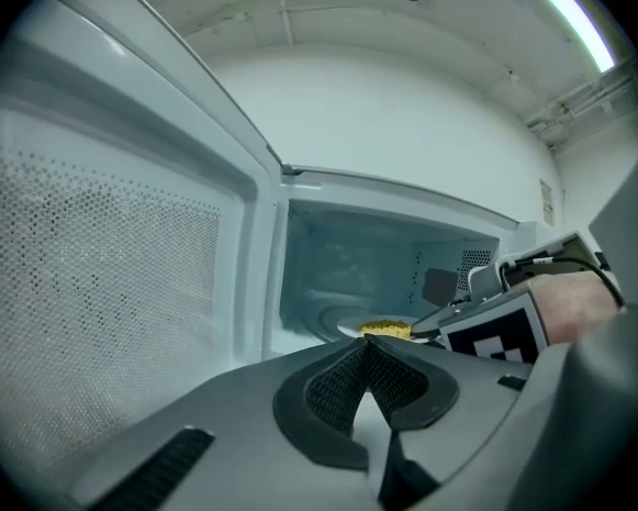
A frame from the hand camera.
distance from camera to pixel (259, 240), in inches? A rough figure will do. 6 inches.
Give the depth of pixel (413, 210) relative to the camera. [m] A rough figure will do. 0.16 metres.
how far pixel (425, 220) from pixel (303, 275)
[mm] 324 millimetres.
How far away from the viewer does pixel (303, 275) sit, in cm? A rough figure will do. 43 centimetres.
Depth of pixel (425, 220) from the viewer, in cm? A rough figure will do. 17 centimetres.
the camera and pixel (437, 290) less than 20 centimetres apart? No.
